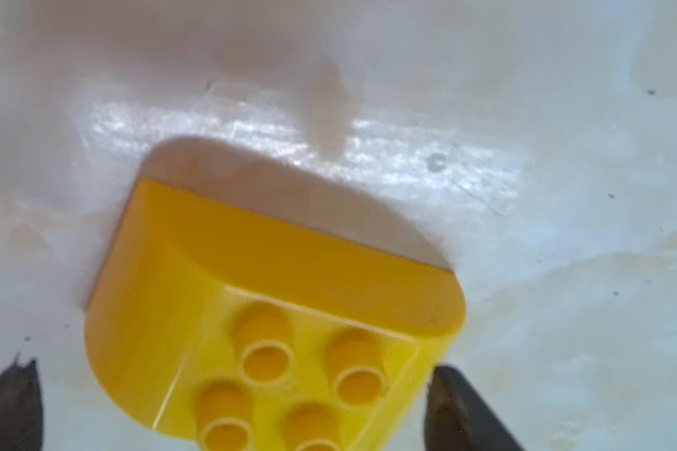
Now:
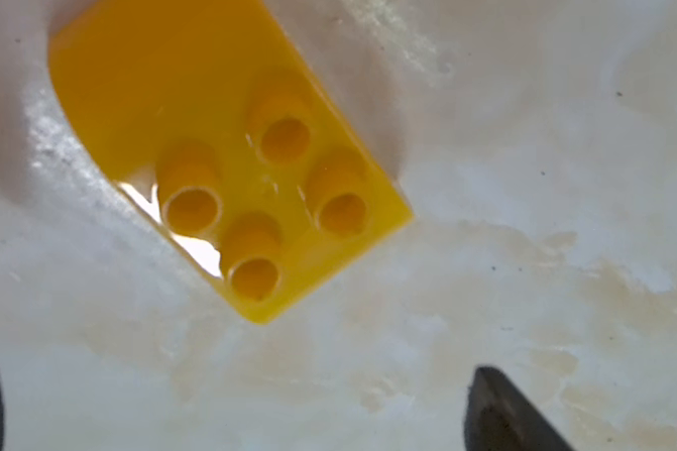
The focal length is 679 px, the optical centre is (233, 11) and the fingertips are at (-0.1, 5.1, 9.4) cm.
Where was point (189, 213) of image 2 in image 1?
[224, 442]
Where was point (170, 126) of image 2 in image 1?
[178, 381]
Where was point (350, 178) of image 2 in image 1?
[356, 352]
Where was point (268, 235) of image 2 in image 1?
[316, 416]
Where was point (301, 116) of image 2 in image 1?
[270, 339]
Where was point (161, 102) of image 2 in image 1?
[167, 362]
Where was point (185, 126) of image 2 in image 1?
[191, 373]
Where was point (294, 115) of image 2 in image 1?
[260, 344]
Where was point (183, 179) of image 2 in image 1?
[206, 417]
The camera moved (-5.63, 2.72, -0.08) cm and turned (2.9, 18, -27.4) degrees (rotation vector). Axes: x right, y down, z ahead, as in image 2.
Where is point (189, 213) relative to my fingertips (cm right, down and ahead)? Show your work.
In image 1: (224, 442)
Lens distortion: small
Corrected for the turn = (224, 442) rotated by (-2.9, -18, 27.4) degrees = (-237, 426)
Disparity in x = -237 - 189 = -426 px
Pixels from centre = -237 - 233 = -470 px
Depth = (focal length * move right - pixels from centre * move ahead) / disparity = (679 * (-5.63) - (-470) * (-0.08)) / (-426) = (-3822.77 - 37.6) / (-426) = -3860.37 / (-426) = 9.1 cm
Right of the camera ≈ -0.6 cm
Down from the camera ≈ 2.5 cm
From the fingertips = (right, down, depth) - fingertips = (-0.6, 2.5, 9.1) - (-0.1, 5.1, 9.4) = (-0.5, -2.6, -0.3) cm
Is that point where the fingertips would close? no
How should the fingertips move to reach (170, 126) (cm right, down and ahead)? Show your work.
In image 1: (178, 381)
Lens distortion: small
Corrected for the turn = (178, 381) rotated by (-2.9, -18, 27.4) degrees = (-255, 343)
Disparity in x = -255 - 170 = -425 px
Pixels from centre = -255 - 233 = -488 px
Depth = (focal length * move right - pixels from centre * move ahead) / disparity = (679 * (-5.63) - (-488) * (-0.08)) / (-425) = (-3822.77 - 39.04) / (-425) = -3861.81 / (-425) = 9.1 cm
Right of the camera = (x - centre x) * depth / focal length = (170 - 233) * 9.1 / 679 = -0.8 cm
Down from the camera = (y - centre y) * depth / focal length = (126 - 11) * 9.1 / 679 = 1.5 cm
From the fingertips = (right, down, depth) - fingertips = (-0.8, 1.5, 9.1) - (-0.1, 5.1, 9.4) = (-0.7, -3.6, -0.3) cm
Is that point where the fingertips would close? no
